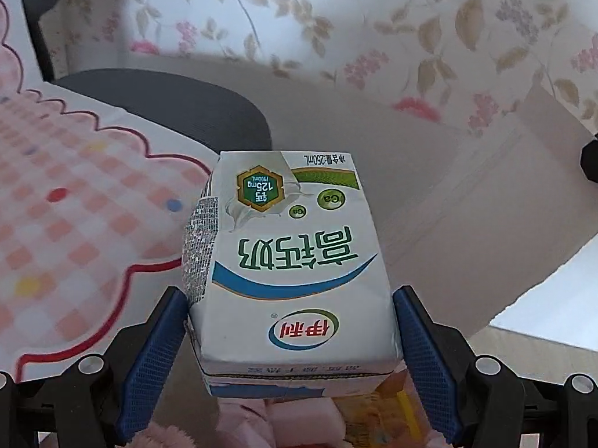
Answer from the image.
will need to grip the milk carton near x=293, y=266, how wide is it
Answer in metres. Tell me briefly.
Measured across, the milk carton near x=293, y=266 comes to 0.07 m.
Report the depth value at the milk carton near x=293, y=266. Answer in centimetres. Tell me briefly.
From the viewpoint of this photo, the milk carton near x=293, y=266 is 12 cm away.
